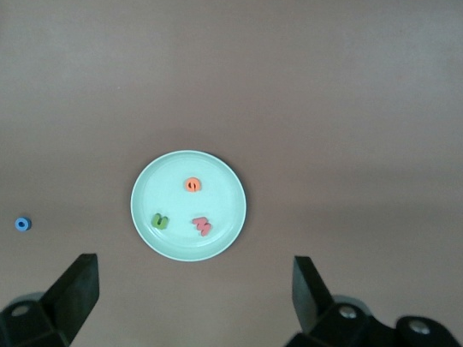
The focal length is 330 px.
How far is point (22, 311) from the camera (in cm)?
10.5
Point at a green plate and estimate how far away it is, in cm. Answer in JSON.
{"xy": [218, 193], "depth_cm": 58.1}
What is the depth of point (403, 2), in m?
0.53
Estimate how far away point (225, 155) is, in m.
0.58
